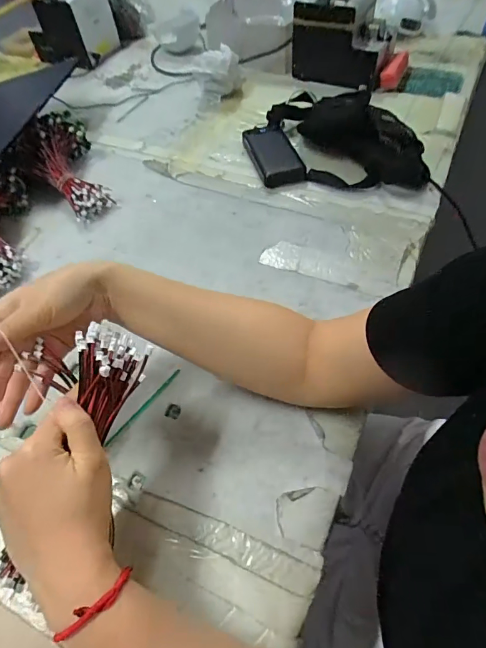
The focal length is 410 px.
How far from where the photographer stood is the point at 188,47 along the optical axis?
41.94 inches

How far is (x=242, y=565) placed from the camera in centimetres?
36.7

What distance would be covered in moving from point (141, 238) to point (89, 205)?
0.344ft

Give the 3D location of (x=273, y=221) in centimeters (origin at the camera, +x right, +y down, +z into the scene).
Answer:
(4.7, -15.9, 63.0)

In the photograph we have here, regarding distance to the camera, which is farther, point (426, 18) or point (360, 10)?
point (426, 18)

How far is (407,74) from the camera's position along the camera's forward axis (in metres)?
0.898

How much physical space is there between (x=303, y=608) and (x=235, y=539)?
0.259 ft

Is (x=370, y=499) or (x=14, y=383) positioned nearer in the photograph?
(x=14, y=383)

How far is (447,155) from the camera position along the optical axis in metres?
0.739

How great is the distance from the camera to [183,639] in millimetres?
273

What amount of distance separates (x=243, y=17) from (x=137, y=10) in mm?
371

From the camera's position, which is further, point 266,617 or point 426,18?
point 426,18

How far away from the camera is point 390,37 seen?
0.898 metres

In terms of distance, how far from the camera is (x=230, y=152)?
2.518ft

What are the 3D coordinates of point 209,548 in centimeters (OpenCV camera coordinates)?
(-3.1, 20.8, 37.6)

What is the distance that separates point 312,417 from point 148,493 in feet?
0.611

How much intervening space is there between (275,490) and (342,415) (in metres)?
0.108

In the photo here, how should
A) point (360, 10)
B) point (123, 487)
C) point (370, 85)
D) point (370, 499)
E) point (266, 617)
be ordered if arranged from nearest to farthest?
point (266, 617) → point (123, 487) → point (370, 499) → point (360, 10) → point (370, 85)

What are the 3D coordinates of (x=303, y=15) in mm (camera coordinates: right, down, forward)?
(120, -607, 799)

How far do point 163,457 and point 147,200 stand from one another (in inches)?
17.46

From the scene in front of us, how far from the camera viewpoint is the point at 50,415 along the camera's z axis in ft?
0.985

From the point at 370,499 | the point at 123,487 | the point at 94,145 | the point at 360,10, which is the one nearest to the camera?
the point at 123,487

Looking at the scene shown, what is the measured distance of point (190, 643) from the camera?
27.3 cm
